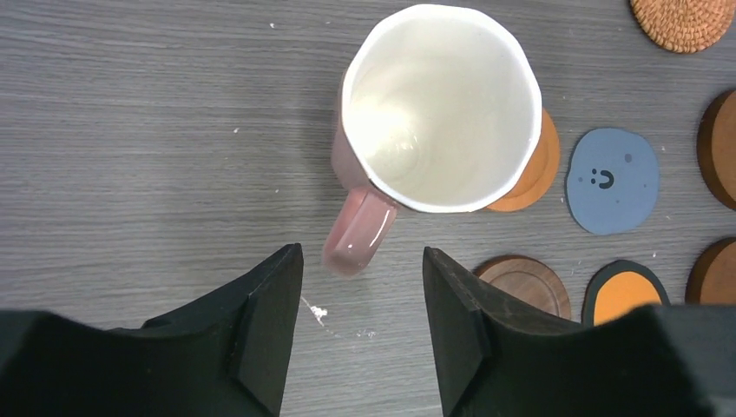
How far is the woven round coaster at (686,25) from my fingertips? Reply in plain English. The gap between the jaw tips and the woven round coaster at (686,25) is about 347 mm.
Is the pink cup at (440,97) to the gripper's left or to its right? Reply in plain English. To grasp the pink cup at (440,97), the jaws have to slide right.
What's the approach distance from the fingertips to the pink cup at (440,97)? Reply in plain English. The approach depth from the fingertips to the pink cup at (440,97) is about 88 mm.
